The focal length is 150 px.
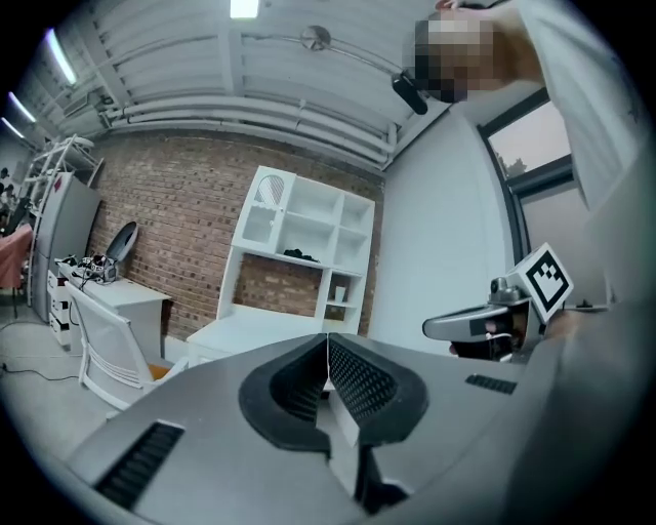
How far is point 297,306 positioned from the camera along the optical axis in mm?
1328

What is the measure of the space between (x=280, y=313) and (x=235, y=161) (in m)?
1.56

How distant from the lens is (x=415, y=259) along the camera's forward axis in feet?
3.90

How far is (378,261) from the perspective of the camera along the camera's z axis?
1.64 metres

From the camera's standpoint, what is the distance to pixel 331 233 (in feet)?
4.17

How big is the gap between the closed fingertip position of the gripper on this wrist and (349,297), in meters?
1.26

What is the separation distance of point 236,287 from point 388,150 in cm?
194.0

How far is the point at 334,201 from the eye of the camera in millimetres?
1382

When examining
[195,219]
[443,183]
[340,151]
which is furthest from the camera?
[340,151]

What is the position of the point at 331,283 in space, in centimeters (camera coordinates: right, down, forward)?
(4.0, 22.3, 137.5)

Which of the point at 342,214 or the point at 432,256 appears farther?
the point at 342,214

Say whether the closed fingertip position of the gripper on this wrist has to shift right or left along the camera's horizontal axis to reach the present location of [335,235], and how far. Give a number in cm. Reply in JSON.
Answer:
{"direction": "right", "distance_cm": 5.7}

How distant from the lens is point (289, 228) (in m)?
1.30

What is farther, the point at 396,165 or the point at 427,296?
the point at 396,165

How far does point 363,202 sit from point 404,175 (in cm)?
68.4

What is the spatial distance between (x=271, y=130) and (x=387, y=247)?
5.736 ft

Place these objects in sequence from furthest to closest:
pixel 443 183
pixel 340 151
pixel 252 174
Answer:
pixel 340 151 > pixel 252 174 > pixel 443 183

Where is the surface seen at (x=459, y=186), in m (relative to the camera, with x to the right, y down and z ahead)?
(0.960, -0.527, 0.856)

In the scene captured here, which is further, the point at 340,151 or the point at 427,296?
the point at 340,151

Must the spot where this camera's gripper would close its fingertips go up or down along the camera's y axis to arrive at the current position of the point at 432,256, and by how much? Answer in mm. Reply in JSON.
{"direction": "up", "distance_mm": 68}

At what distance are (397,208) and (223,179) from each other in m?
1.79

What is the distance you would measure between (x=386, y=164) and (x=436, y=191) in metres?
0.72

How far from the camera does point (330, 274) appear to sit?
3.641 feet

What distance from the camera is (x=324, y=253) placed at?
4.445ft

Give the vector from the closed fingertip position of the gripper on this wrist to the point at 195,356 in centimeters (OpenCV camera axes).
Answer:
(-62.3, 40.3, 40.8)

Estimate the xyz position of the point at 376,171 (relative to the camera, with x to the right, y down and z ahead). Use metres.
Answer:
(0.634, -1.117, 1.781)

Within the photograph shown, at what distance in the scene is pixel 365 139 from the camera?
4.156 ft
